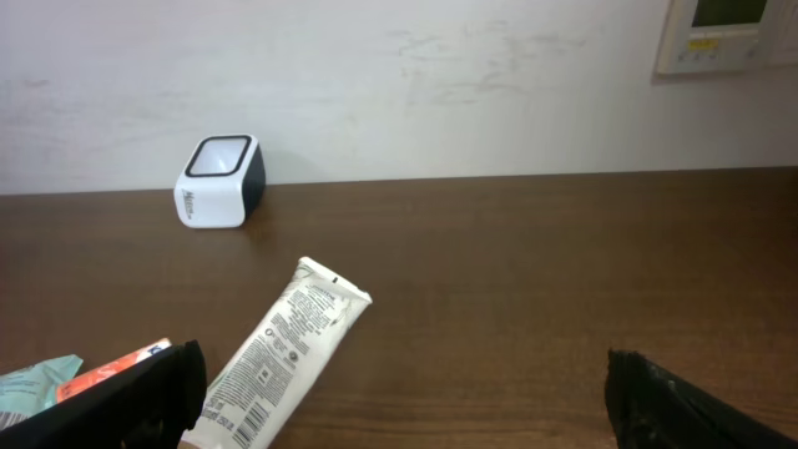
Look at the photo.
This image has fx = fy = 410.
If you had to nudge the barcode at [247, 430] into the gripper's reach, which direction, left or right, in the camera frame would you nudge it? Right.
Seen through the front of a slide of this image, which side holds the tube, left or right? Left.
